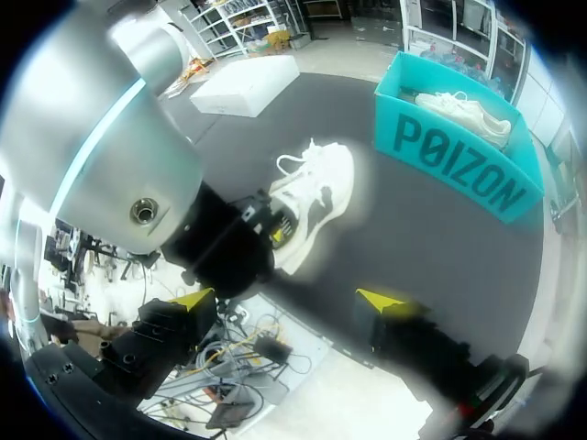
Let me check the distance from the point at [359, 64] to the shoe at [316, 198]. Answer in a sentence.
The distance of the point at [359, 64] from the shoe at [316, 198] is about 0.674 metres.
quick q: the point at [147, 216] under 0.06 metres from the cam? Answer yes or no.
No.
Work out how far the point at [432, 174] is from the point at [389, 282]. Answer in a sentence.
The direct distance between the point at [432, 174] and the point at [389, 282] works out to 0.251 metres.
